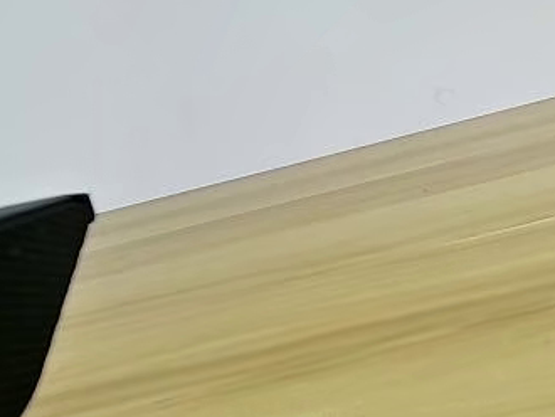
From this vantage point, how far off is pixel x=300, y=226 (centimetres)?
45.4 cm.

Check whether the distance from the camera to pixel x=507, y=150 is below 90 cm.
Yes.

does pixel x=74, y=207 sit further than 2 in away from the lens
Yes.

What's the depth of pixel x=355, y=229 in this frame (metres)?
0.420 m.

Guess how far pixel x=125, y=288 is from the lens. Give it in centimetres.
43.0 cm.

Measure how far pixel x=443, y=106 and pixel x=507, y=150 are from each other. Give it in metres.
0.091 m.

